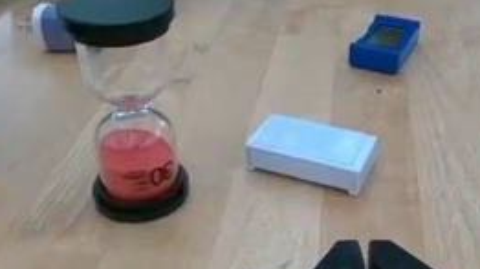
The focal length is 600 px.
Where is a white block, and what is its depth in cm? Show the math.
Position in the image: (310, 150)
Edge pixels: (252, 135), (370, 167)
Span in the image = √((370 − 252)² + (167 − 135)²) = 122 px
Physical span ≈ 6.3 cm
Depth = focal length × physical span / span in the image = 600 × 6.3 / 122 = 31.0 cm
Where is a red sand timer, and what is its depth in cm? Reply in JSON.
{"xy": [120, 13], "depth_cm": 22.8}
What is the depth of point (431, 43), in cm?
44.5
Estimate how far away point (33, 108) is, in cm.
35.6
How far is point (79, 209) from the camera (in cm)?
28.2
